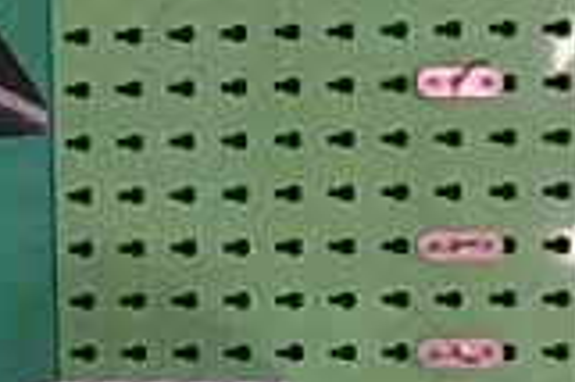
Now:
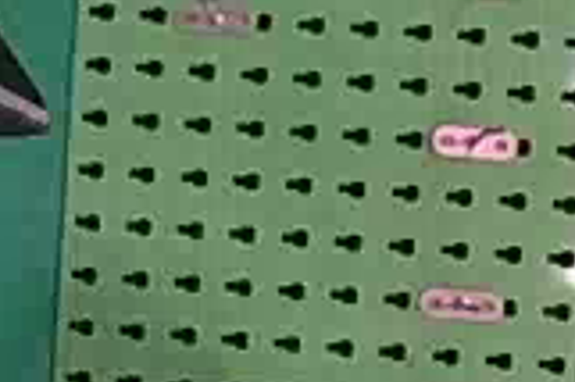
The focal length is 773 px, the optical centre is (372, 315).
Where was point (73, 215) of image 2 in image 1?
[64, 190]
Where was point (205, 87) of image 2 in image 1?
[185, 50]
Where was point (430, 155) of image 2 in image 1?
[416, 98]
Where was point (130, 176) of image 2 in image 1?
[118, 146]
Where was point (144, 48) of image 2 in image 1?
[121, 16]
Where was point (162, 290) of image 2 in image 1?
[160, 258]
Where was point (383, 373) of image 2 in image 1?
[388, 320]
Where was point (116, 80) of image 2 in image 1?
[96, 50]
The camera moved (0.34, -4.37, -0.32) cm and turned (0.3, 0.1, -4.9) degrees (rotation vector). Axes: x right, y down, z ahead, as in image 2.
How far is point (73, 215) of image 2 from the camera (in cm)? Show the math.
In image 1: (64, 190)
Lens distortion: small
Without the rotation = (64, 190) rotated by (-0.3, -0.1, 4.9) degrees = (74, 168)
Shift in y = 168 - 215 = -47 px
Pixels from centre = 168 - 315 = -147 px
Depth = (focal length · move down - pixels from centre · move ahead) / shift = (773 · (-4.37) - (-147) · (-0.32)) / (-47) = (-3378.01 - 47.04) / (-47) = -3425.05 / (-47) = 72.9 cm
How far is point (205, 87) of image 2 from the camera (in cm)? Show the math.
In image 1: (185, 50)
Lens distortion: small
Without the rotation = (185, 50) rotated by (-0.3, -0.1, 4.9) degrees = (207, 39)
Shift in y = 39 - 87 = -48 px
Pixels from centre = 39 - 315 = -276 px
Depth = (focal length · move down - pixels from centre · move ahead) / shift = (773 · (-4.37) - (-276) · (-0.32)) / (-48) = (-3378.01 - 88.32) / (-48) = -3466.33 / (-48) = 72.2 cm
